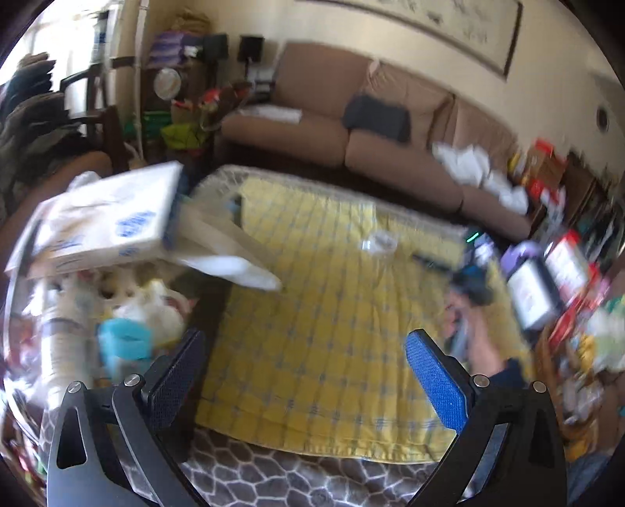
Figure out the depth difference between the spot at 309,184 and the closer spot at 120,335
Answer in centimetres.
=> Close to 49.4 cm.
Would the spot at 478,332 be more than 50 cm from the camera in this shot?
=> no
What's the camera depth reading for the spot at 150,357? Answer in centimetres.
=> I'd say 13.6 cm.
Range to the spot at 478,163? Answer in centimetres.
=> I'd say 105.7 cm.
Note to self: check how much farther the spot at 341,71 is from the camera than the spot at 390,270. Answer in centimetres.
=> Estimated 72.1 cm.
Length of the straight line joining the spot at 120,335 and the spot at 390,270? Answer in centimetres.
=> About 43.0 cm.
